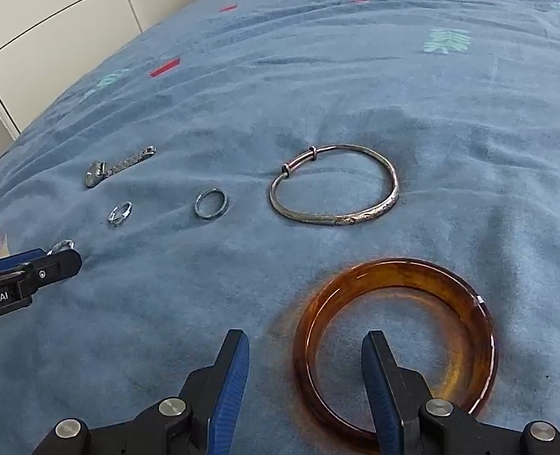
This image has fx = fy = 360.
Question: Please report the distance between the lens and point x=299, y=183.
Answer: 19.6 cm

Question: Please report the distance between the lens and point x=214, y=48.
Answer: 43.5 cm

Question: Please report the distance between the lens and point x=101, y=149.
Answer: 31.5 cm

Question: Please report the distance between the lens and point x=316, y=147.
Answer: 21.6 cm

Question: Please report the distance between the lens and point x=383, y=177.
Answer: 18.3 cm

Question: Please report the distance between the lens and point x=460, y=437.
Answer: 5.9 cm

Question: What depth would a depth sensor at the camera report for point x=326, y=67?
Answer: 29.4 cm

